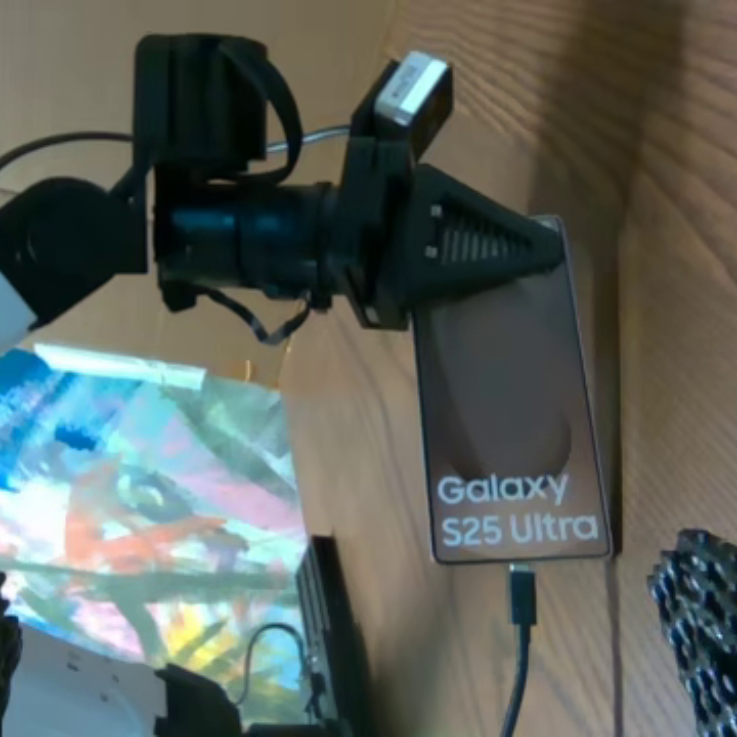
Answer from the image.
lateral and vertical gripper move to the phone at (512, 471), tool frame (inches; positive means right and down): 3, 4
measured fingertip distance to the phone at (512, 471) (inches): 8
